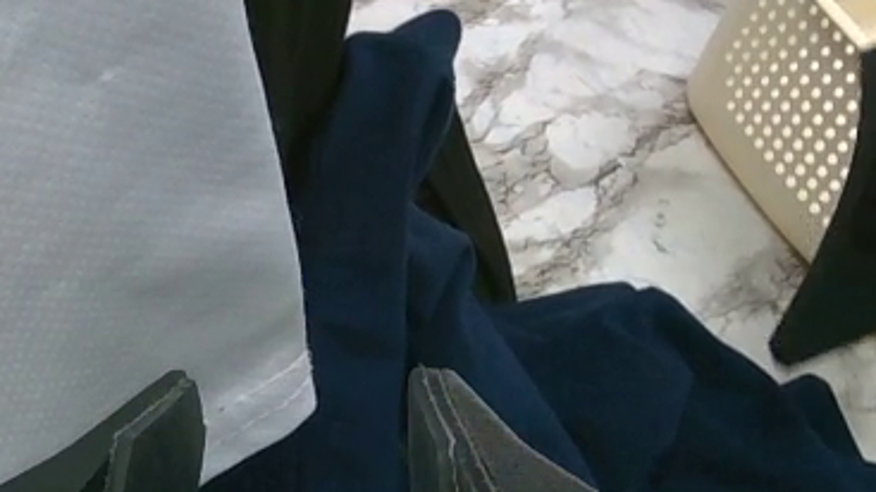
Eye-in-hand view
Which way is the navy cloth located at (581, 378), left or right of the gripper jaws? right
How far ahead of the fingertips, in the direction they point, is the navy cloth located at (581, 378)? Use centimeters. 13.0
